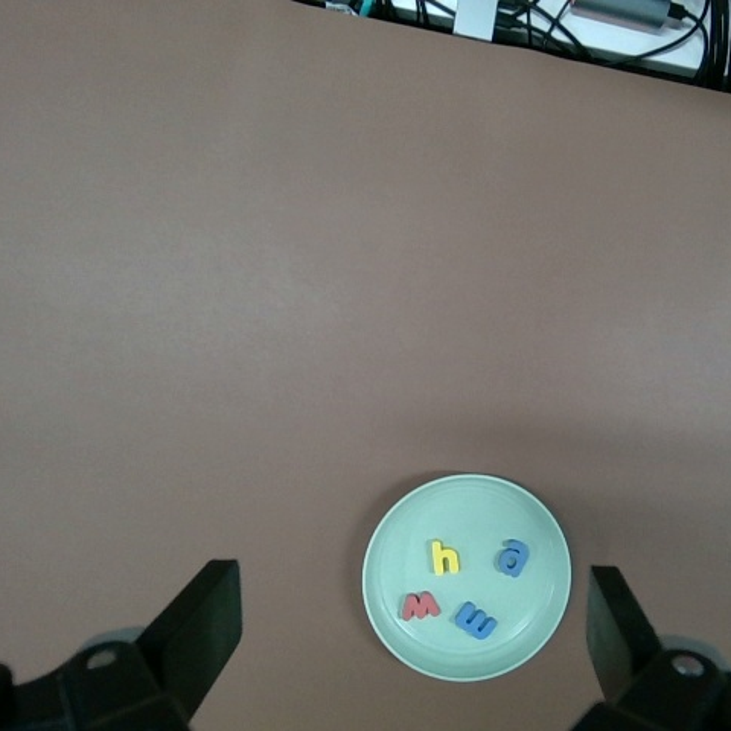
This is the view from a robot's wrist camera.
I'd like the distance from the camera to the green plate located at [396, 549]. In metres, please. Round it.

0.57 m

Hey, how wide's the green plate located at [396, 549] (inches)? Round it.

8 in

